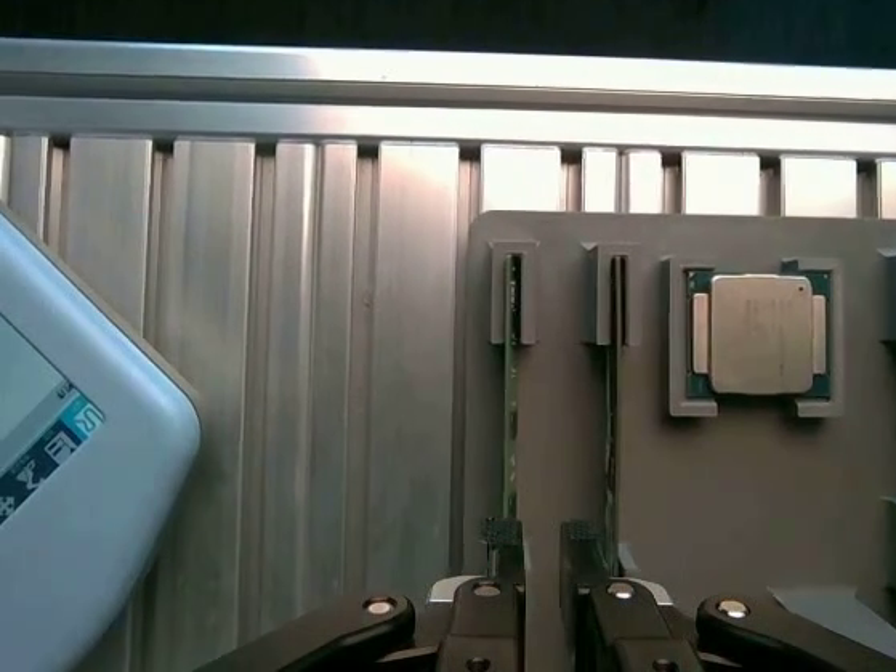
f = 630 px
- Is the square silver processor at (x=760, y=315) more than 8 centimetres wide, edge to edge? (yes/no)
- no
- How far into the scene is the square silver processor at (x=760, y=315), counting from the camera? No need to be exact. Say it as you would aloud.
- twenty-three centimetres
